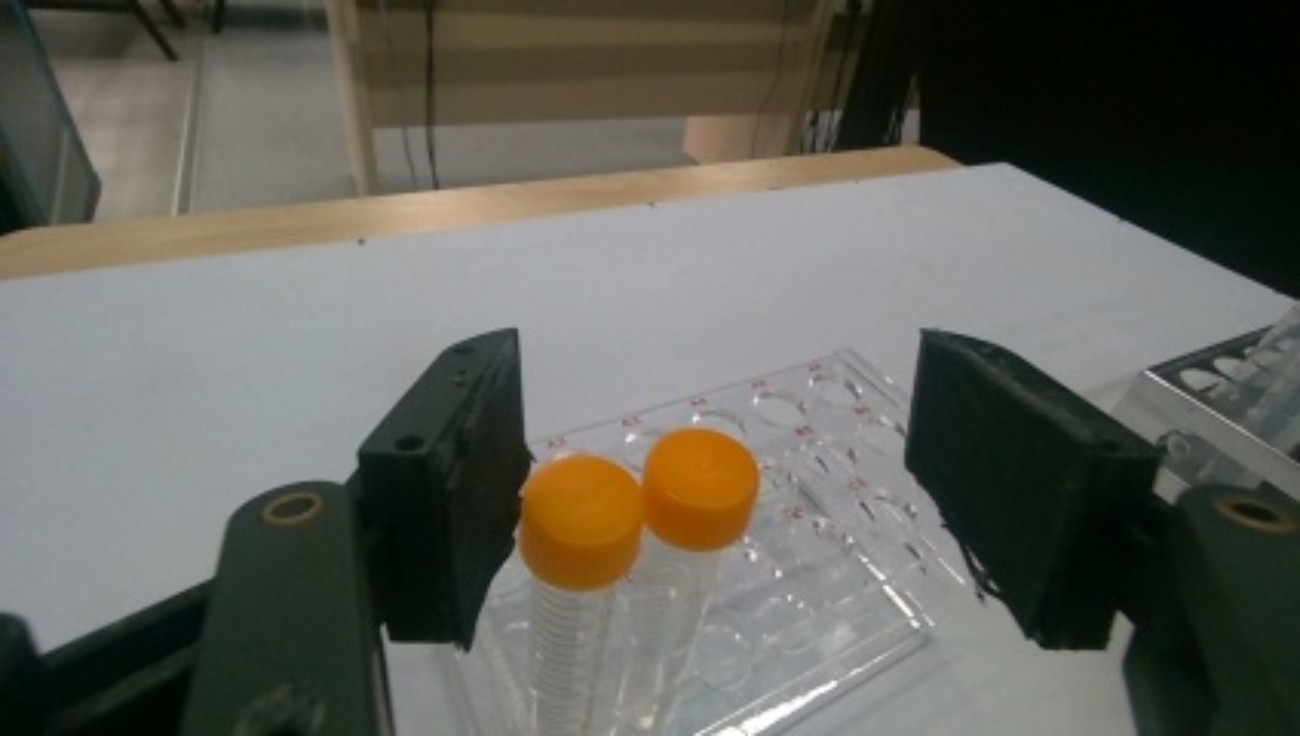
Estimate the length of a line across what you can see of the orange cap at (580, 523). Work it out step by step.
True span: about 2.2 cm
Opposite edges: (575, 590), (586, 456)
Apparent span = sqrt((586 - 575)^2 + (590 - 456)^2) = 134 px
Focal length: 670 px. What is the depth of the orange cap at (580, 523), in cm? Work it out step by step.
Distance from the camera = focal length * true span / apparent span = 670 * 2.2 / 134 = 11.0 cm
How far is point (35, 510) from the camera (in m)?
0.23
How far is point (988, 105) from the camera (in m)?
1.34
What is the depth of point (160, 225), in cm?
42.7
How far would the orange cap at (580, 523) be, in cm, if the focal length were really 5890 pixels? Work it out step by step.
Distance from the camera = focal length * true span / apparent span = 5890 * 2.2 / 134 = 96.7 cm
